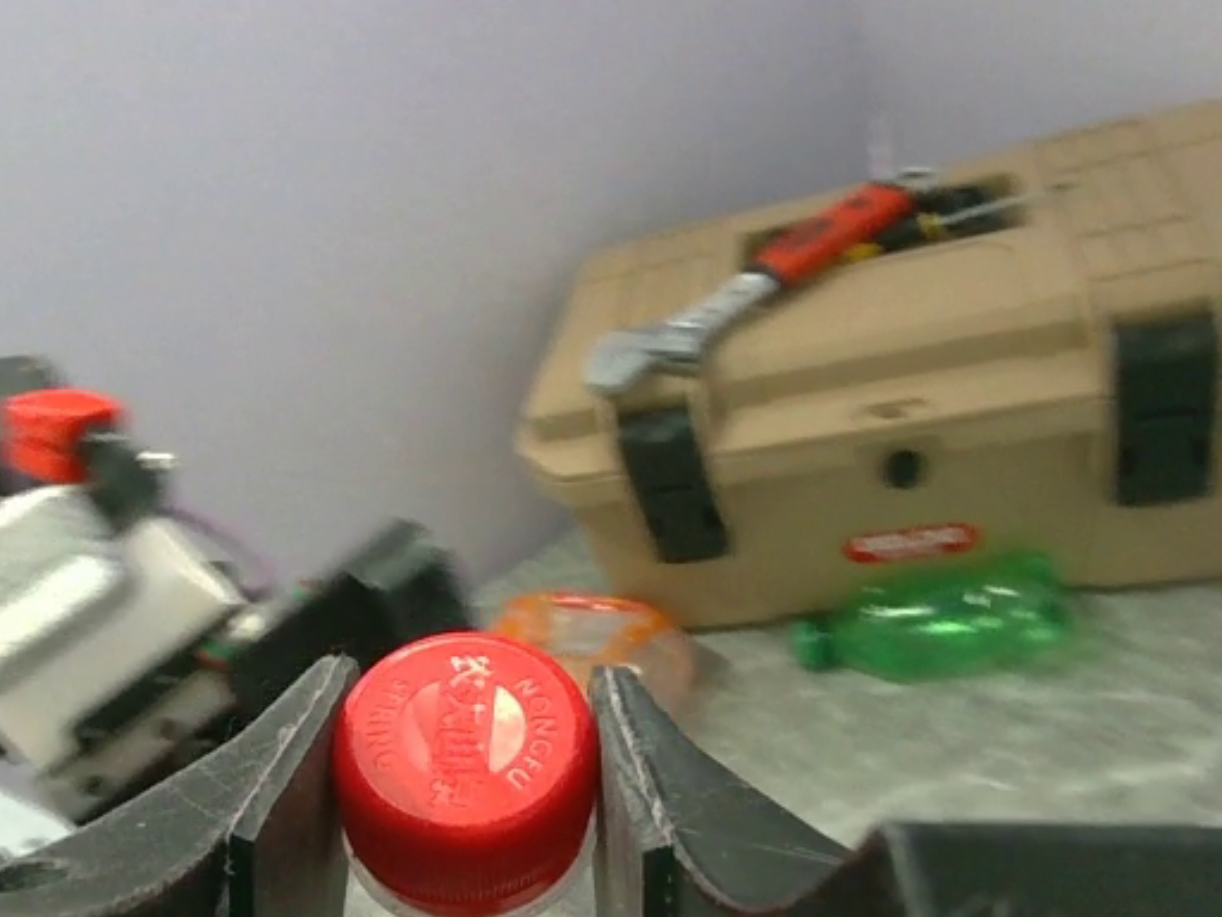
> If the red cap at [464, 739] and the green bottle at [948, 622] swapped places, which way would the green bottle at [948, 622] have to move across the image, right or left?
left
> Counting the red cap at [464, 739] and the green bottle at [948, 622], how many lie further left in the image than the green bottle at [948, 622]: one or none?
one
